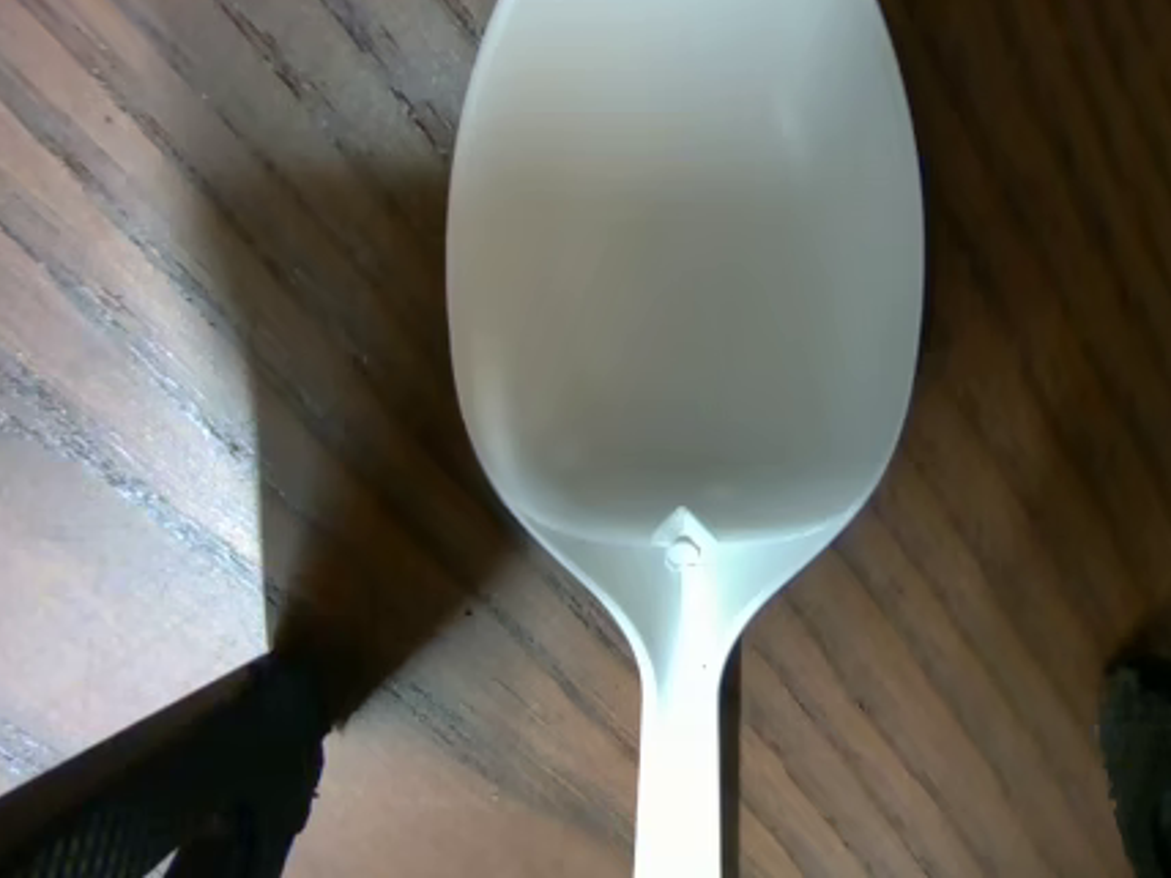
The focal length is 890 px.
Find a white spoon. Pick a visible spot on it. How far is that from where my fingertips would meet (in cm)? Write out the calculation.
Where the fingertips would meet: at (693, 701), depth ≈ 9.5 cm
White spoon: at (685, 233), depth ≈ 7.2 cm
Forward = object depth − fingertip depth = 7.2 − 9.5 = -2.3 cm
Right of the fingertips ≈ 0.0 cm
Down from the fingertips ≈ -4.6 cm
Straight-line distance = √(forward² + right² + down²) = √((-2.3)² + 0.0² + (-4.6)²) = 5.1 cm
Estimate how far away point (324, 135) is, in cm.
6.8
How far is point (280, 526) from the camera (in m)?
0.086
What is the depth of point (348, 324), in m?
0.075
